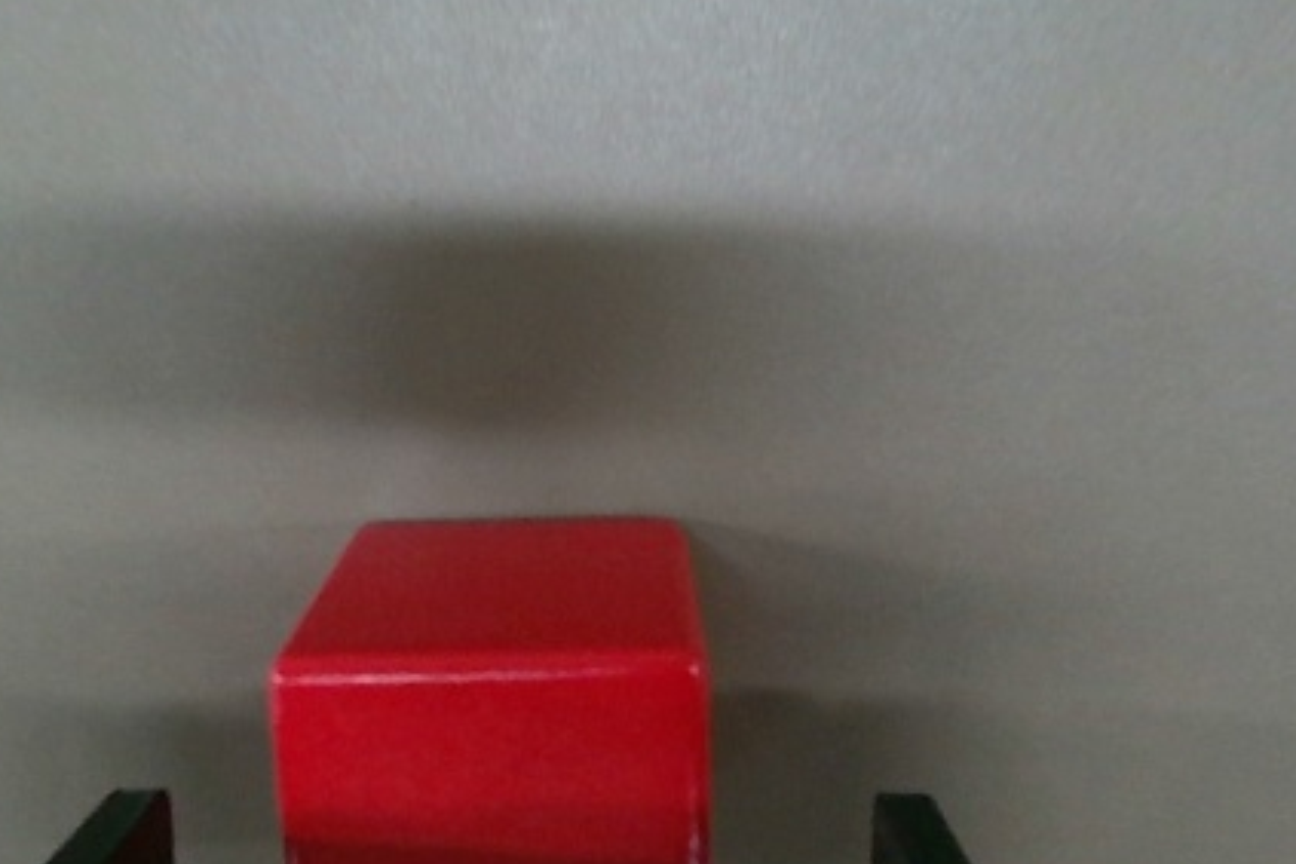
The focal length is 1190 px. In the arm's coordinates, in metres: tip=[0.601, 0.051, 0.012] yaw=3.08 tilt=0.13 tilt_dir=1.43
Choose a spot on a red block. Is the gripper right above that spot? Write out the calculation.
Red block: pixel (494, 810)
Where the gripper would land: (526, 820)
Error right in the image ≈ -0.001 m
Error up in the image ≈ 0.018 m
Image right, in the arm's axes = (cos(yaw), sin(yaw)) = (cos(3.08), sin(3.08)) = (-0.998, 0.062)
Image up, in the arm's axes = (-sin(yaw), cos(yaw)) = (-0.062, -0.998)
Move = error right · image right + error up · image up = -0.001 · (-0.998, 0.062) + 0.018 · (-0.062, -0.998) = (0.000, -0.018) m
Goal = tip + move = (0.601, 0.051) + (0.000, -0.018) = (0.601, 0.033) m
Length of the move = √(0.000² + (-0.018)²) = 0.018 m
Lined up (within 0.02 m)? 0.018 < 0.02, so yes
